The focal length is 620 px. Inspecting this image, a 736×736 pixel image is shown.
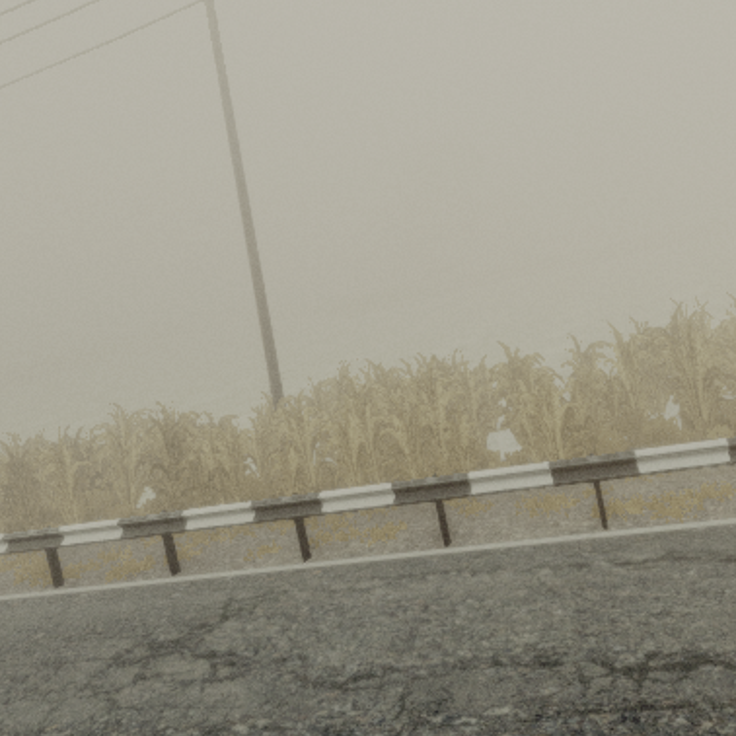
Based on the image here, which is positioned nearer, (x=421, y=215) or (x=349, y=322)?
(x=349, y=322)

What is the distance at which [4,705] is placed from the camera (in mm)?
6991

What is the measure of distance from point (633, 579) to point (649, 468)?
1.48m

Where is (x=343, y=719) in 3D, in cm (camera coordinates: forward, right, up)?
(537, -14, -273)

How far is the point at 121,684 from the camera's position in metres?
6.79

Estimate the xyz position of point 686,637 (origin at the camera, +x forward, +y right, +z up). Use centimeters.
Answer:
(513, 262, -217)

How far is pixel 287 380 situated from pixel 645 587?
26.2 metres

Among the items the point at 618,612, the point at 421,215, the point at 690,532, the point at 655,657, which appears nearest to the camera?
the point at 655,657

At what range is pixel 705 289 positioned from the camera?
29537 mm

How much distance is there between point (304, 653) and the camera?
6.45m

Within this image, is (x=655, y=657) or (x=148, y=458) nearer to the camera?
(x=655, y=657)

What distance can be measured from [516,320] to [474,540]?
91.5 feet

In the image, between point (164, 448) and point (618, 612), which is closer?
point (618, 612)

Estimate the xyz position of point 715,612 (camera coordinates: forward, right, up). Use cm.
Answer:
(533, 300, -207)

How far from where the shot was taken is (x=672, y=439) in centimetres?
976

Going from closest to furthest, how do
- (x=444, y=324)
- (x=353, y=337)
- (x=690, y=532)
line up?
(x=690, y=532), (x=444, y=324), (x=353, y=337)

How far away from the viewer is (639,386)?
10.2m

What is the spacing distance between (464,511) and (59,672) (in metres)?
5.10
